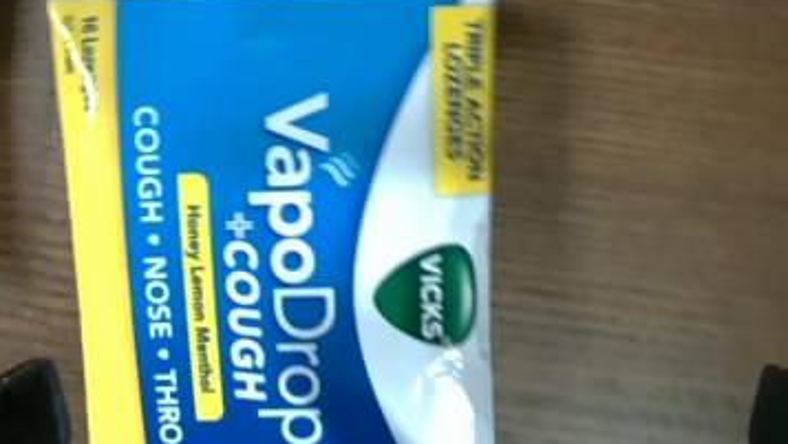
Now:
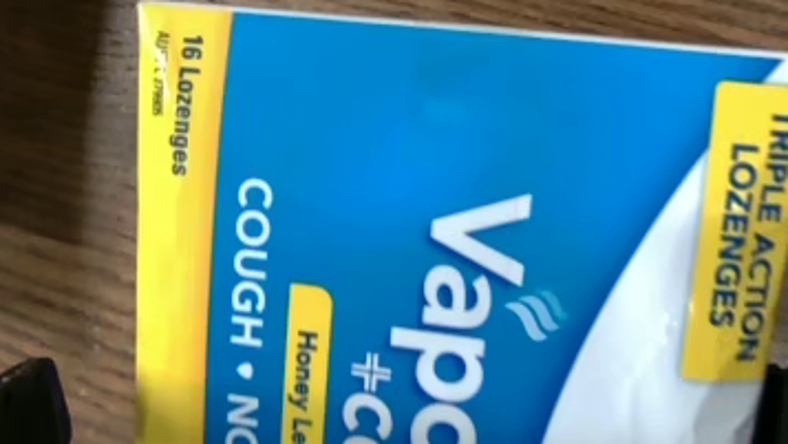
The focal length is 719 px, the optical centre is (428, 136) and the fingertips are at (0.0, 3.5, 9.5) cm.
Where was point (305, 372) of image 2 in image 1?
[195, 233]
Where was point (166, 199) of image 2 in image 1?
[83, 129]
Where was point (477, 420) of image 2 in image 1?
[313, 245]
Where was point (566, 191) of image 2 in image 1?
[344, 86]
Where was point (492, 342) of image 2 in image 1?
[315, 192]
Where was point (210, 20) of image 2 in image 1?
[101, 5]
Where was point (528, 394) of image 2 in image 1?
[343, 222]
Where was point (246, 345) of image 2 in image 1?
[152, 222]
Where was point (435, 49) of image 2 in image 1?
[251, 8]
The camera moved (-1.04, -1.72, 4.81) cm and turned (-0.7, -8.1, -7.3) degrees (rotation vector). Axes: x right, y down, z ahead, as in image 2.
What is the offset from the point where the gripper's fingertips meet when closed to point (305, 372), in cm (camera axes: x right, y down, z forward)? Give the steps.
Match in image 1: (195, 233)
Lens distortion: small
With the camera's turn undone = (195, 233) rotated by (0.7, 8.1, 7.3) degrees = (294, 198)
Disparity in y = 198 - 372 = -174 px
Pixels from centre = 198 - 136 = 62 px
Depth = (focal length * move down - pixels from centre * move ahead) / disparity = (719 * (-1.72) - 62 * 4.81) / (-174) = (-1236.68 - 298.22) / (-174) = -1534.9 / (-174) = 8.8 cm
Right of the camera = (x - centre x) * depth / focal length = (305 - 428) * 8.8 / 719 = -1.5 cm
Down from the camera = (y - centre y) * depth / focal length = (372 - 136) * 8.8 / 719 = 2.9 cm
Offset = (right, down, depth) - fingertips = (-1.5, 2.9, 8.8) - (0.0, 3.5, 9.5) = (-1.5, -0.6, -0.7) cm
Between the fingers? yes
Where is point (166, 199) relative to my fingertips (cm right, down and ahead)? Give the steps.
Match in image 1: (83, 129)
Lens distortion: small
With the camera's turn undone = (83, 129) rotated by (0.7, 8.1, 7.3) degrees = (204, 86)
Disparity in y = 86 - 199 = -113 px
Pixels from centre = 86 - 136 = -50 px
Depth = (focal length * move down - pixels from centre * move ahead) / disparity = (719 * (-1.72) - (-50) * 4.81) / (-113) = (-1236.68 - (-240.5)) / (-113) = -996.18 / (-113) = 8.8 cm
Right of the camera = (x - centre x) * depth / focal length = (166 - 428) * 8.8 / 719 = -3.2 cm
Down from the camera = (y - centre y) * depth / focal length = (199 - 136) * 8.8 / 719 = 0.8 cm
Offset = (right, down, depth) - fingertips = (-3.2, 0.8, 8.8) - (0.0, 3.5, 9.5) = (-3.2, -2.7, -0.7) cm
Between the fingers? no
